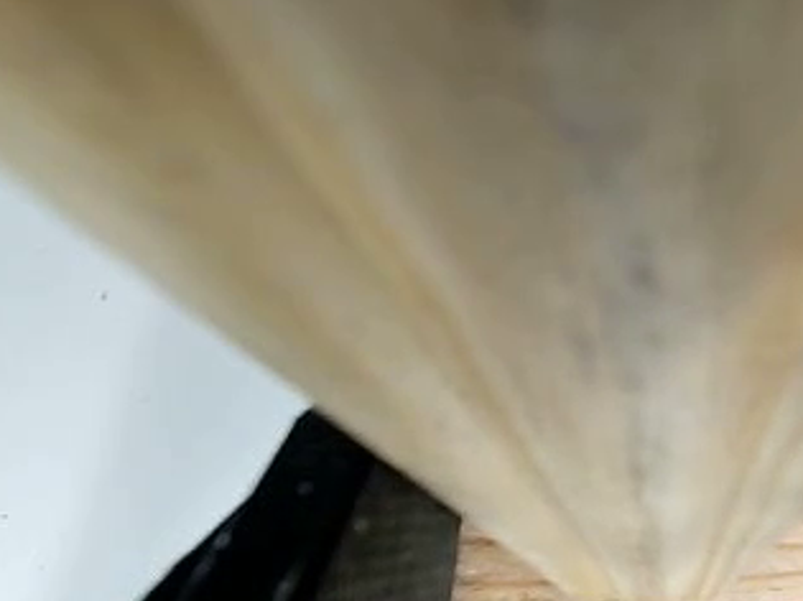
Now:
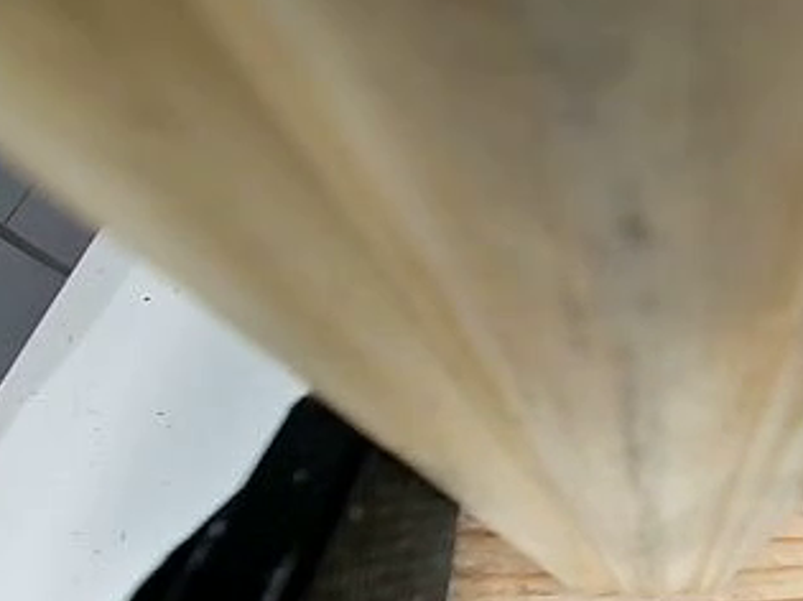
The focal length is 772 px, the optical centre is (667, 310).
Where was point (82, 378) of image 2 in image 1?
out of view
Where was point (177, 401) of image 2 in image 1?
out of view
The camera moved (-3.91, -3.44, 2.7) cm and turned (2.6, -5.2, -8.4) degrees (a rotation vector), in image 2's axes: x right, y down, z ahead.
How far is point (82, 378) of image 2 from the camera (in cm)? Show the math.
Same point in image 1: out of view, so can't triangulate
Estimated depth ≈ 21.6 cm
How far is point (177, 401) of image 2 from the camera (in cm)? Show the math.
Same point in image 1: out of view, so can't triangulate
Estimated depth ≈ 21.6 cm
